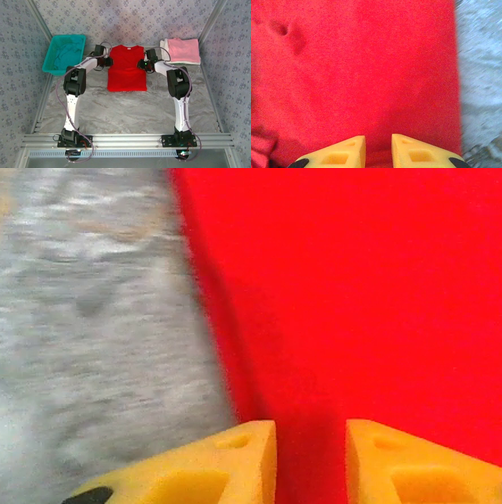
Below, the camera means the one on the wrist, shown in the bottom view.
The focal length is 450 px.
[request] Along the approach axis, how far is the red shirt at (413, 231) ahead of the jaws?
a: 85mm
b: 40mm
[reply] b
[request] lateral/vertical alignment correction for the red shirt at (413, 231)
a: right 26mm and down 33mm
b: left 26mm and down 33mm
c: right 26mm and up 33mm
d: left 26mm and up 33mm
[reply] c
